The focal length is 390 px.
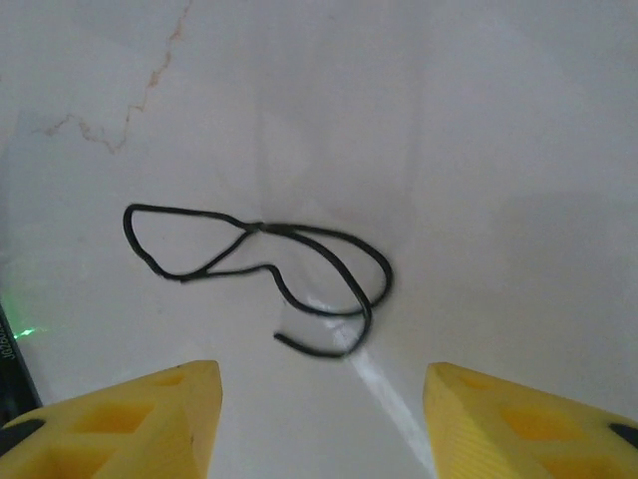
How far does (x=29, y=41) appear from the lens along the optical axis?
0.765ft

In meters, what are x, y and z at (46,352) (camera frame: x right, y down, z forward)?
(-0.162, 0.068, 0.233)

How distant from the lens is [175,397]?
0.072 m

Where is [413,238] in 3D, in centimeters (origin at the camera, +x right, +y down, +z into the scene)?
(3.1, 0.0, 12.5)

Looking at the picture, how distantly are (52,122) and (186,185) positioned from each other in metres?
0.117

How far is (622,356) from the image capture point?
100 mm

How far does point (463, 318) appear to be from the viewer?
118 mm

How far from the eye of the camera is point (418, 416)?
0.125 meters

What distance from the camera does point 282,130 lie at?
0.148 meters

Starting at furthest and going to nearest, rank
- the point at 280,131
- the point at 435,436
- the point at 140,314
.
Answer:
1. the point at 140,314
2. the point at 280,131
3. the point at 435,436

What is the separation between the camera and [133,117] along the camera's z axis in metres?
0.189

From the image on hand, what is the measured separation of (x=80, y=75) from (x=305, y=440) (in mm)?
215

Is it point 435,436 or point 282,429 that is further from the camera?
point 282,429

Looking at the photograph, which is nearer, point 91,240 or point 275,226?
point 275,226

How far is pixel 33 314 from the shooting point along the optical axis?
0.238 m

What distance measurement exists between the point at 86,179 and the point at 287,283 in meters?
0.137

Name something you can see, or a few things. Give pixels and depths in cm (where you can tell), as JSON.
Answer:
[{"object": "tabletop", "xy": [498, 150], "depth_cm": 11.2}, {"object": "looped black cable", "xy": [261, 227]}]
